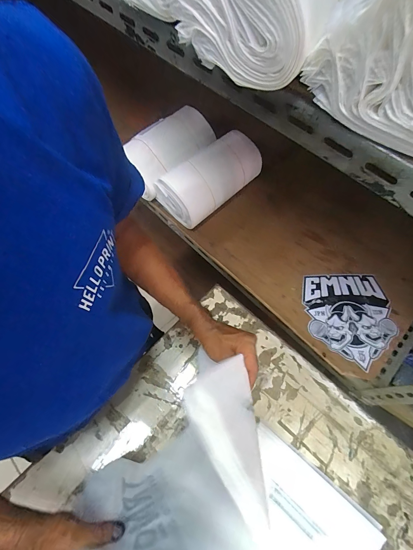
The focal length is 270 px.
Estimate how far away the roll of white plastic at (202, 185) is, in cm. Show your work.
Opposite edges: (167, 211), (253, 142)
Real size ≈ 27.0 cm
Size in the image = √((253 − 167)² + (211 − 142)²) = 110 px
Distance = focal length × real size / size in the image = 270 × 27.0 / 110 = 66.3 cm
